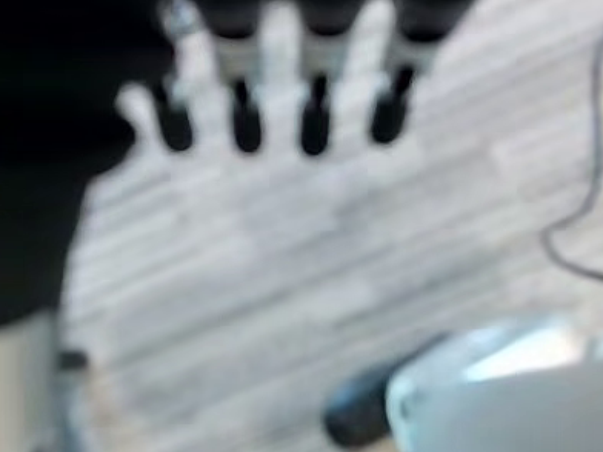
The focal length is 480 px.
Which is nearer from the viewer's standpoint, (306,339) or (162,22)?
(162,22)

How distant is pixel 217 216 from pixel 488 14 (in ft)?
1.48

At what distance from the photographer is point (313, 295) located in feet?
1.97

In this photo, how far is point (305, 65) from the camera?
0.13 m

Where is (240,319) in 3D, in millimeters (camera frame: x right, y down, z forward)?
(-77, 117, 609)

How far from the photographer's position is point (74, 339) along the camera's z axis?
641mm

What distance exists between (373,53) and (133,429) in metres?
0.58

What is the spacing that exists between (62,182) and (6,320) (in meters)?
0.03

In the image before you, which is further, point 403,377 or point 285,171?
point 285,171

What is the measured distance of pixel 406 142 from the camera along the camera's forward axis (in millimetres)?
631

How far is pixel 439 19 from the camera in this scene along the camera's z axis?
0.364ft

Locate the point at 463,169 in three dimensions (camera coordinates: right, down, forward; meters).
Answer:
(0.202, -0.070, 0.609)

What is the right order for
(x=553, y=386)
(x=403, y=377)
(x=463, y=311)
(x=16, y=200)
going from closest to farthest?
(x=16, y=200)
(x=553, y=386)
(x=403, y=377)
(x=463, y=311)

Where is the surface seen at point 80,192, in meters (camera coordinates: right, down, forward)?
(-0.031, -0.005, 0.067)

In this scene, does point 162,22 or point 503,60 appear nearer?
point 162,22

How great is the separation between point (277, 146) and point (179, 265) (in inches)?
8.13

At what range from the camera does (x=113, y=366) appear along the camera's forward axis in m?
0.62

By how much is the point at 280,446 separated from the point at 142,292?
0.860 ft

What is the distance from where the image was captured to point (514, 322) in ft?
1.83

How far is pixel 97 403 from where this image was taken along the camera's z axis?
613 mm

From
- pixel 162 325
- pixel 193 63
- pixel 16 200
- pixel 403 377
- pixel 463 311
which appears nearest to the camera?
pixel 16 200

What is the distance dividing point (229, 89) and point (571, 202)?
553mm

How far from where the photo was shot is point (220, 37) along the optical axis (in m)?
0.12
